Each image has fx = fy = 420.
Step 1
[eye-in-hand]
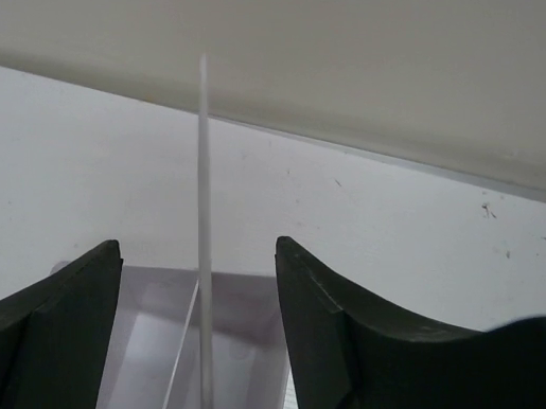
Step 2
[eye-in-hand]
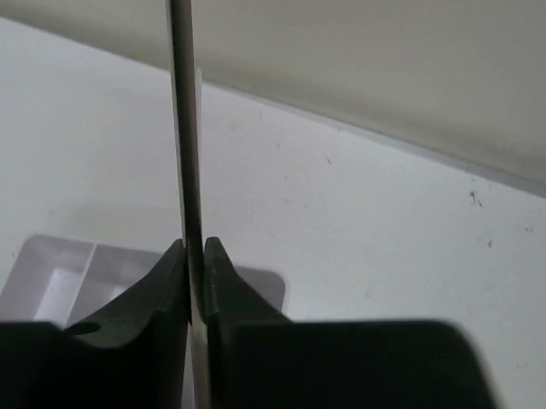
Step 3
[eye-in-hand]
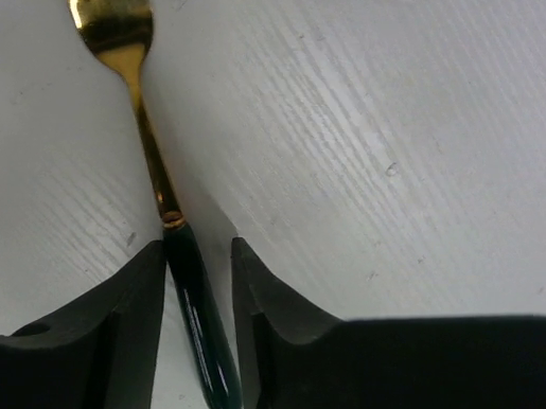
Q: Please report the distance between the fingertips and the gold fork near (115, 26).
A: 7.8cm.
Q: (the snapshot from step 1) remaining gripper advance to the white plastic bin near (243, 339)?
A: 3.3cm.
